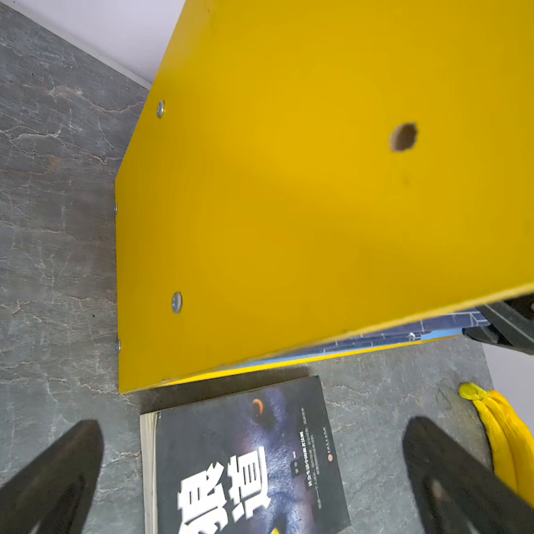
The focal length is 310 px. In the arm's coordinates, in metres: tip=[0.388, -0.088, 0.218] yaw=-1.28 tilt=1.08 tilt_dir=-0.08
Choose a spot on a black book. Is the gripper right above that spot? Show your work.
Black book: pixel (249, 467)
Spot straight below the gripper: (99, 442)
Gap right in the picture ≈ 0.128 m
Gap up in the picture ≈ -0.021 m
Picture right, in the arm's axes = (cos(yaw), sin(yaw)) = (cos(-1.28), sin(-1.28)) = (0.287, -0.958)
Picture up, in the arm's axes = (-sin(yaw), cos(yaw)) = (0.958, 0.287)
Move = gap right * picture right + gap up * picture up = 0.128 * (0.287, -0.958) + (-0.021) * (0.958, 0.287) = (0.017, -0.129) m
New position = tip + move = (0.388, -0.088) + (0.017, -0.129) = (0.405, -0.217) m
Length of the move = sqrt(0.017^2 + (-0.129)^2) = 0.130 m
Lined up (within 0.02 m)? 0.130 >= 0.02, so no
